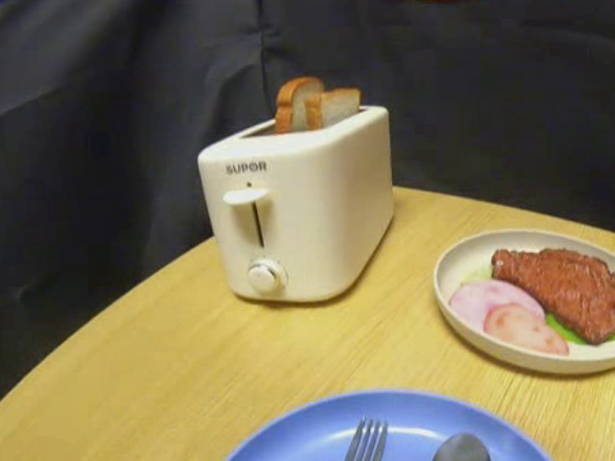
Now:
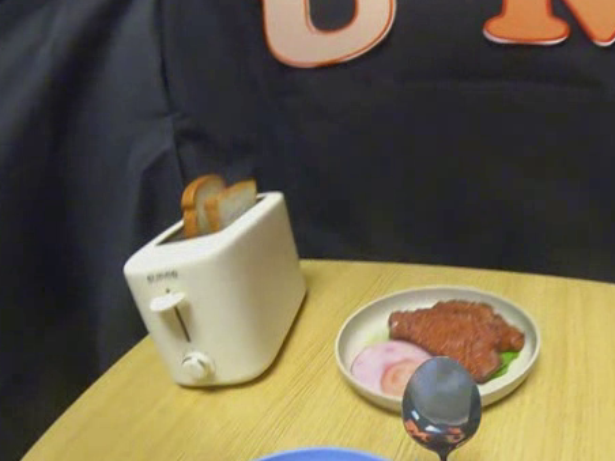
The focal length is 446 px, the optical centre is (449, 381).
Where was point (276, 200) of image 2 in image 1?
[380, 113]
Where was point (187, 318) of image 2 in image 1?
[265, 219]
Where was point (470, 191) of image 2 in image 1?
[584, 144]
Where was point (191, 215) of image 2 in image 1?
[285, 113]
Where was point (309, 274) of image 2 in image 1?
[397, 199]
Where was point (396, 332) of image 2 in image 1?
[501, 272]
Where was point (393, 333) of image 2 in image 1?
[498, 273]
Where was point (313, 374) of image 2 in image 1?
[400, 304]
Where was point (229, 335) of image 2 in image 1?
[310, 244]
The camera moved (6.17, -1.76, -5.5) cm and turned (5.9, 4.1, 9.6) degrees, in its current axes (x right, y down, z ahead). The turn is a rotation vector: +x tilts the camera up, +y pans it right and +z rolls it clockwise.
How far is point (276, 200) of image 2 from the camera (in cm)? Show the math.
Match in image 1: (380, 113)
Lens distortion: too large to triangulate
Depth ≈ 45.8 cm
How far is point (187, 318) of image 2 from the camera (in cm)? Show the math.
Match in image 1: (265, 219)
Lens distortion: too large to triangulate
Depth ≈ 36.5 cm
